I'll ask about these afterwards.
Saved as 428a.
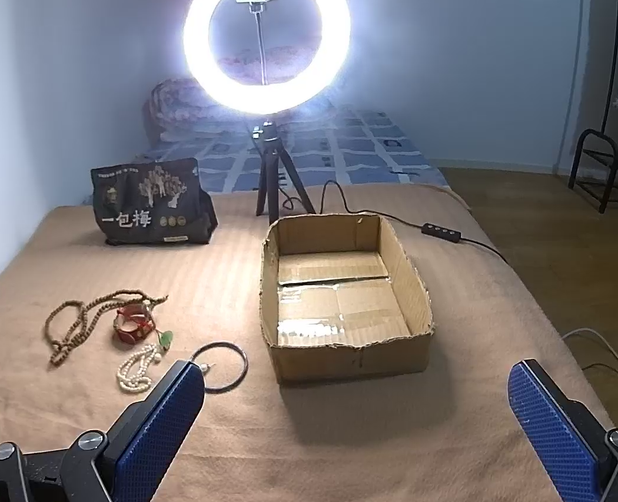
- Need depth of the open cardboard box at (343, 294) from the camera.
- 0.47 m
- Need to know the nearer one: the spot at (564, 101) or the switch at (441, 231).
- the switch at (441, 231)
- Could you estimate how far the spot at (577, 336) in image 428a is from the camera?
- 0.76 m
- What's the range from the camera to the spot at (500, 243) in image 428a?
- 1.20 m
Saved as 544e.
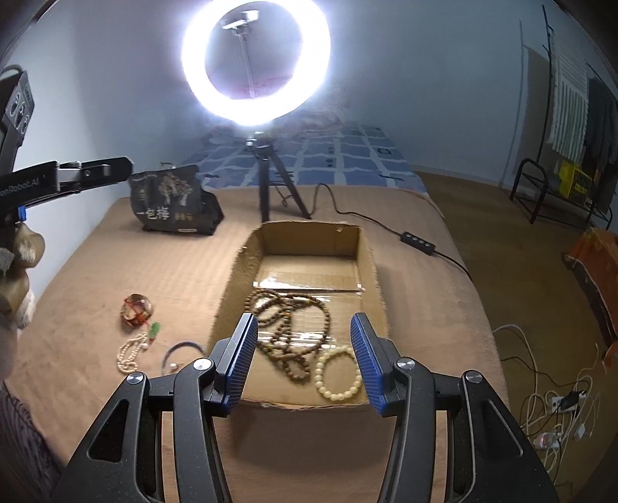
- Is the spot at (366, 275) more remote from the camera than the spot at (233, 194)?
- no
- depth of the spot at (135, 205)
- 0.46 m
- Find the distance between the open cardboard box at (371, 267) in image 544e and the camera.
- 0.29 m
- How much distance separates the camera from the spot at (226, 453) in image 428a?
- 0.29 m
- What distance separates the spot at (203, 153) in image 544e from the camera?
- 1.03 m
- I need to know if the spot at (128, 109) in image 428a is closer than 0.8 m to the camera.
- no
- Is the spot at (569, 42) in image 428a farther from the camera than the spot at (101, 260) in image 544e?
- yes
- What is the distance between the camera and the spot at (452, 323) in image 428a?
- 0.42 m
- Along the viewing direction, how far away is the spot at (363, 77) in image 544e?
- 1.16 m
